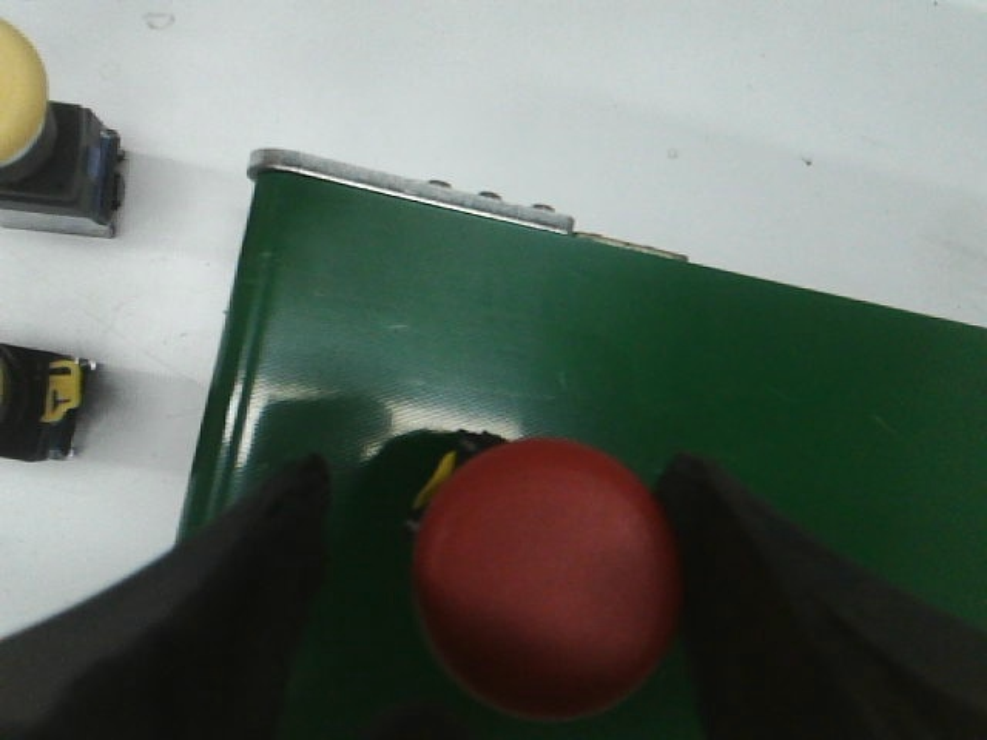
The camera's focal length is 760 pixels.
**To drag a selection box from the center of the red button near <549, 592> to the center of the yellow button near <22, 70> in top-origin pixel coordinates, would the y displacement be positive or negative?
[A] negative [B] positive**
A

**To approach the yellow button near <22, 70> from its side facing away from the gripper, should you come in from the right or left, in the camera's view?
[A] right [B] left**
B

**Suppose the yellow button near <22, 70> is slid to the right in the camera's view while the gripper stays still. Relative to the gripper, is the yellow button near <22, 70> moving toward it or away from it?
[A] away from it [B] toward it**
B

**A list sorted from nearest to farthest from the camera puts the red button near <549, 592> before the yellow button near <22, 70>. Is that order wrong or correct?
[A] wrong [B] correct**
B

